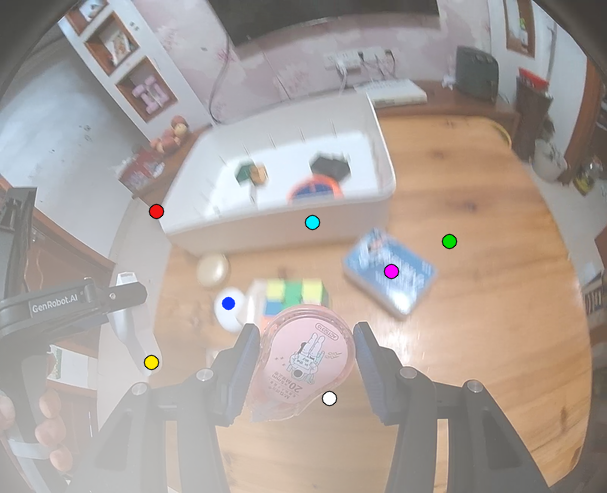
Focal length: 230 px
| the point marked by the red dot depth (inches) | 45.5 |
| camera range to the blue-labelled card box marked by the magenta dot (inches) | 8.3 |
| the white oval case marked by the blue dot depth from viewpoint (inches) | 10.3 |
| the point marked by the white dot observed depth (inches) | 8.2 |
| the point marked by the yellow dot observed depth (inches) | 5.4 |
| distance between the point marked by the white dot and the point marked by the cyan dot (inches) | 7.1 |
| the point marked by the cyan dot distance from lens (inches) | 9.4 |
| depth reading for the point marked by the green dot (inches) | 9.4 |
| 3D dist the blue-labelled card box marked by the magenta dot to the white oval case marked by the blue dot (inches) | 7.2 |
